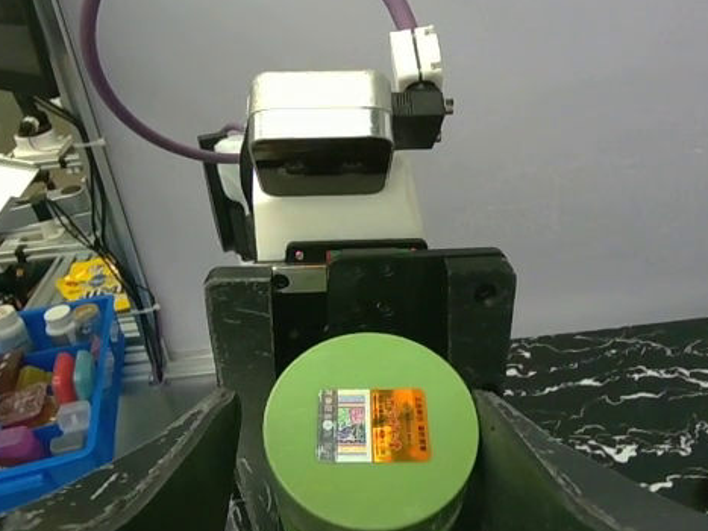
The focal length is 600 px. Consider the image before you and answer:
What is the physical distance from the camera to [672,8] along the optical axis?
0.730 m

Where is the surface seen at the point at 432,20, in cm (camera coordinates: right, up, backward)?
(9.6, 29.7, -71.4)

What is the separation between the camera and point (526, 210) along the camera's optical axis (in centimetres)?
88.7

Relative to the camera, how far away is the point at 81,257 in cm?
111.3

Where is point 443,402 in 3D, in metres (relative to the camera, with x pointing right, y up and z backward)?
(0.021, -0.032, -0.137)

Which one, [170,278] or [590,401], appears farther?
[170,278]

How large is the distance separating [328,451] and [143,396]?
768mm

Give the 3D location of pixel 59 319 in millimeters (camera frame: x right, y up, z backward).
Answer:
(-420, -77, -849)

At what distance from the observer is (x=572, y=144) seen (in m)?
0.831

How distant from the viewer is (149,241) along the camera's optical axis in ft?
2.600

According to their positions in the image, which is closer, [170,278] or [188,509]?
[188,509]

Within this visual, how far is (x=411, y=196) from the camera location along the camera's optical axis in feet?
0.677

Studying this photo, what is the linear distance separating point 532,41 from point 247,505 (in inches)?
28.10

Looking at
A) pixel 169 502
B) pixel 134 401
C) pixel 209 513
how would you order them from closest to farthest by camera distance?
pixel 169 502 < pixel 209 513 < pixel 134 401

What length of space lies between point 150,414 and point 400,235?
69.5 cm

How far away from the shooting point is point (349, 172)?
0.185m

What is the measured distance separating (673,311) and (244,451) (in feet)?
2.842

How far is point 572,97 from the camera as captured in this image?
0.790 m

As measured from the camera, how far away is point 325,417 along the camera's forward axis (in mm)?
135

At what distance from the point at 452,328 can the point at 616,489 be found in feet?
0.353

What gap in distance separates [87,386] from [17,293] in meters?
0.555

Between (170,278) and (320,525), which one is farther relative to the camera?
(170,278)

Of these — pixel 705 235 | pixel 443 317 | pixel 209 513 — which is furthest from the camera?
pixel 705 235
